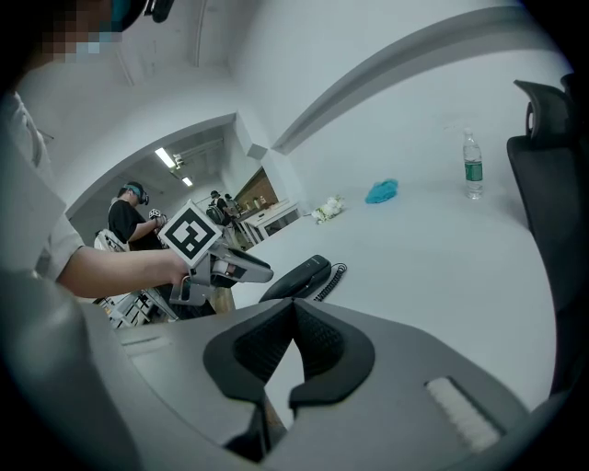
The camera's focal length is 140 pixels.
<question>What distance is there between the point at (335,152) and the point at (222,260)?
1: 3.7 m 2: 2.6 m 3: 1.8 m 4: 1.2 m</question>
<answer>4</answer>
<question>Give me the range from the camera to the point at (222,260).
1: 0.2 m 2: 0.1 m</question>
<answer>1</answer>
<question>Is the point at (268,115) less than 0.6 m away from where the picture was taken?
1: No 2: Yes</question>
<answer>1</answer>
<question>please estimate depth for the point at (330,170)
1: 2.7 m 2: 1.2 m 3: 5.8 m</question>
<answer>2</answer>
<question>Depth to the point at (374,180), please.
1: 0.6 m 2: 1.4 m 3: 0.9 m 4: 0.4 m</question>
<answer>3</answer>
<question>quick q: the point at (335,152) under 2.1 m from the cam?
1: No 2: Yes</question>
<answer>2</answer>
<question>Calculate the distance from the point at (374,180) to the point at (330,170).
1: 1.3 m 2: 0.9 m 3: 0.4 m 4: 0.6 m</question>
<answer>3</answer>
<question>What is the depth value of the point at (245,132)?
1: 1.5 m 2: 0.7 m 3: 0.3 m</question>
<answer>1</answer>
